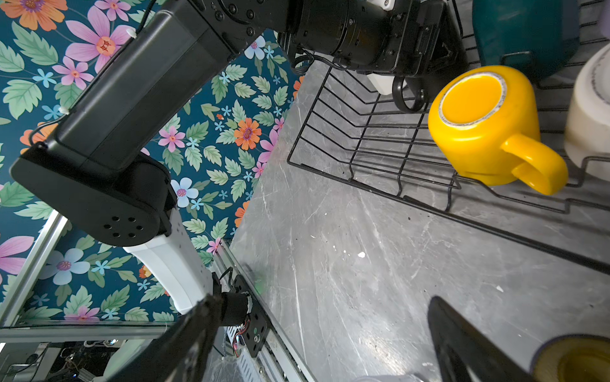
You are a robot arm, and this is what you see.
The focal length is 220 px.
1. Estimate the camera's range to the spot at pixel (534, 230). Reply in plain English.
Relative to the camera, the spot at pixel (534, 230) sits at a depth of 8 in.
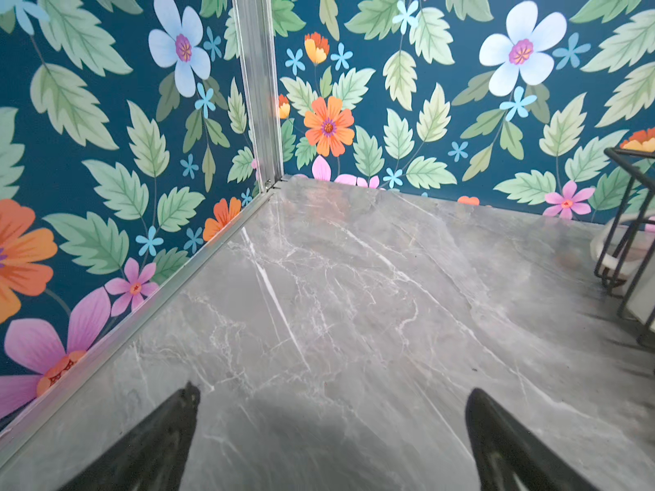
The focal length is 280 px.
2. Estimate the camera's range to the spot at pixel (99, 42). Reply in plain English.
Relative to the camera, the spot at pixel (99, 42) sits at a depth of 10 in.
